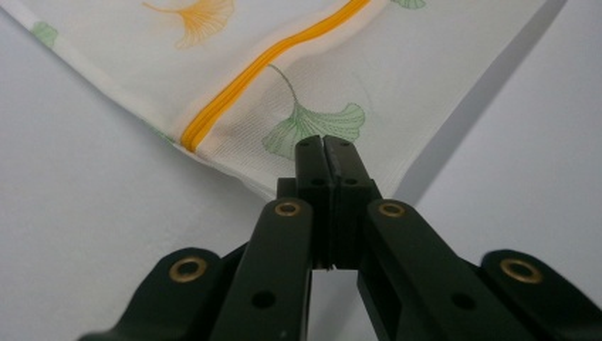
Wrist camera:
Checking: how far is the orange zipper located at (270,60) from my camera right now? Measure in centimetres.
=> 17.7 cm
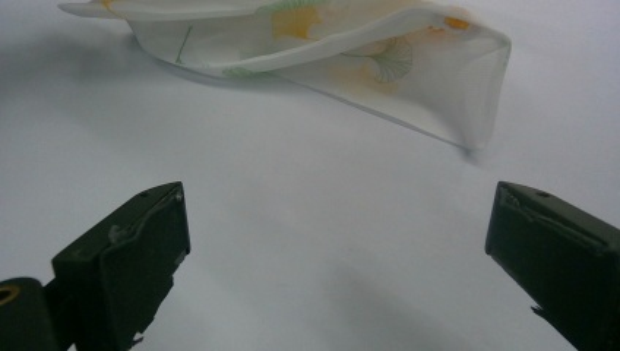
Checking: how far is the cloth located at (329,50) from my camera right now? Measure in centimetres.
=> 22.0 cm
